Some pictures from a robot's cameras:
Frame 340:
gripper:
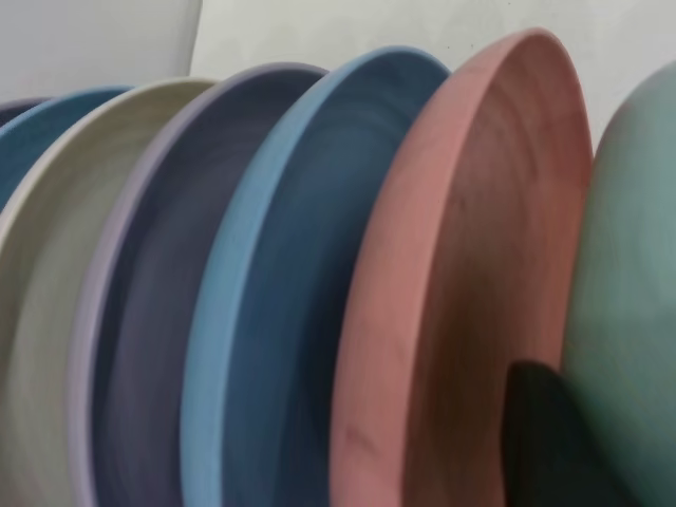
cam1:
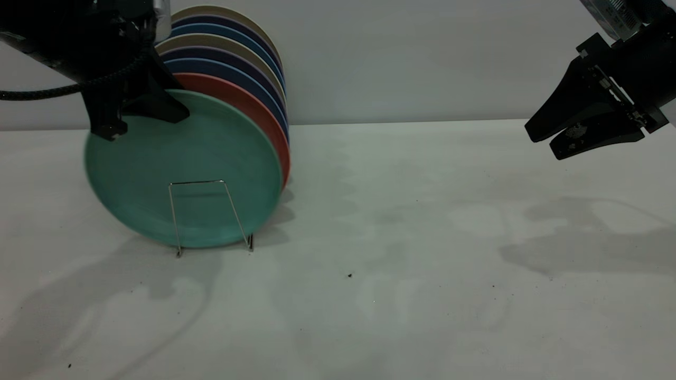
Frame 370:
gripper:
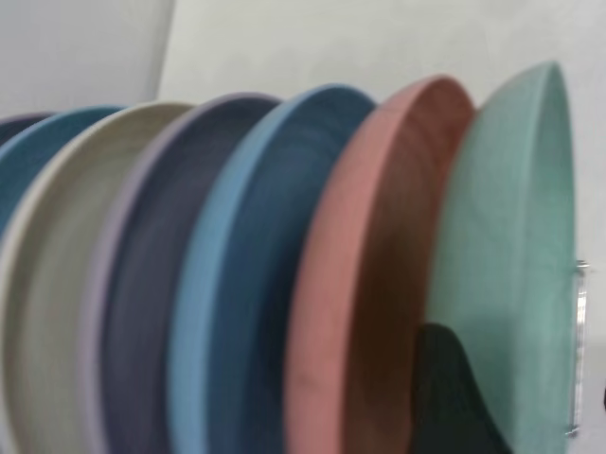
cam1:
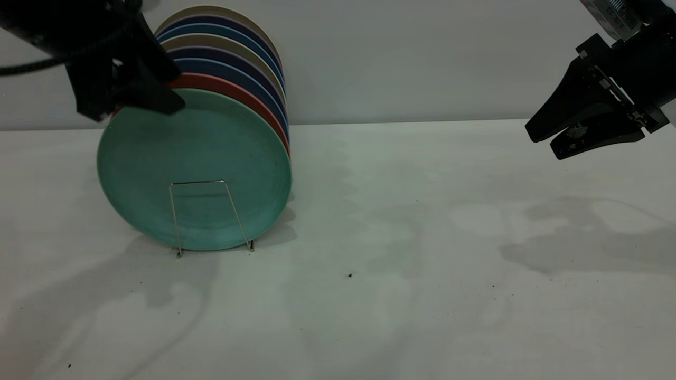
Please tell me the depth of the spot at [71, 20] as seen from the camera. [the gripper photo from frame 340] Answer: 37.7 cm
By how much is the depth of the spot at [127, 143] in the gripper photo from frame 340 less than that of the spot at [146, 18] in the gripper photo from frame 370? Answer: 23.2 cm
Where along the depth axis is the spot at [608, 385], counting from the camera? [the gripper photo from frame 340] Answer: 10.4 cm
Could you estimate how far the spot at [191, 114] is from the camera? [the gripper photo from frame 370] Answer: 21.9 cm
